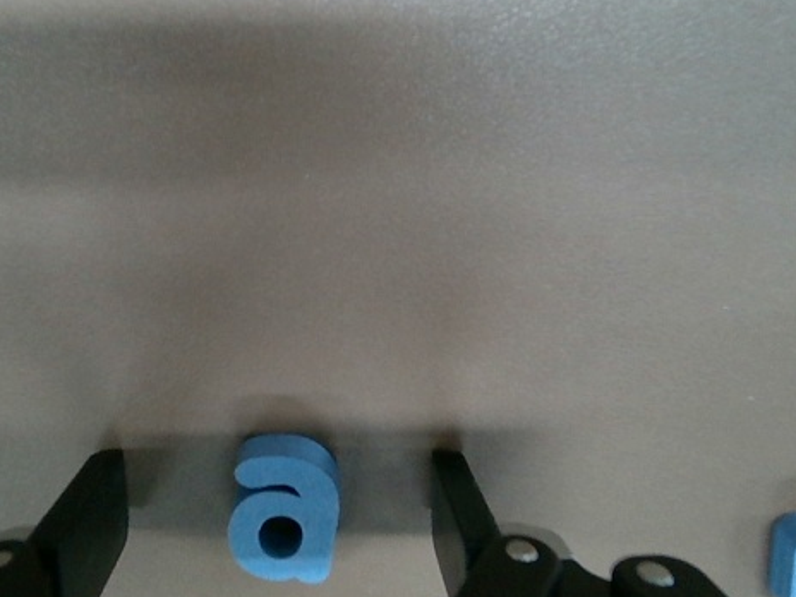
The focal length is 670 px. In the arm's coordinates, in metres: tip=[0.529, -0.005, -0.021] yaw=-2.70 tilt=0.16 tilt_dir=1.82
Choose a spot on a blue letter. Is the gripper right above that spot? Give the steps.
Blue letter: at (283, 527)
Where the gripper would land: (275, 475)
Gap right in the picture: about 0.003 m
Gap up in the picture: about -0.004 m
Picture right, in the arm's axes = (cos(yaw), sin(yaw)) = (cos(-2.70), sin(-2.70)) = (-0.904, -0.427)
Picture up, in the arm's axes = (-sin(yaw), cos(yaw)) = (0.427, -0.904)
Move = gap right * picture right + gap up * picture up = 0.003 * (-0.904, -0.427) + (-0.004) * (0.427, -0.904) = (-0.004, 0.002) m
New position = tip + move = (0.529, -0.005) + (-0.004, 0.002) = (0.525, -0.003) m
Length of the move = sqrt((-0.004)^2 + 0.002^2) = 0.004 m
Lined up (within 0.02 m)? 0.004 < 0.02, so yes
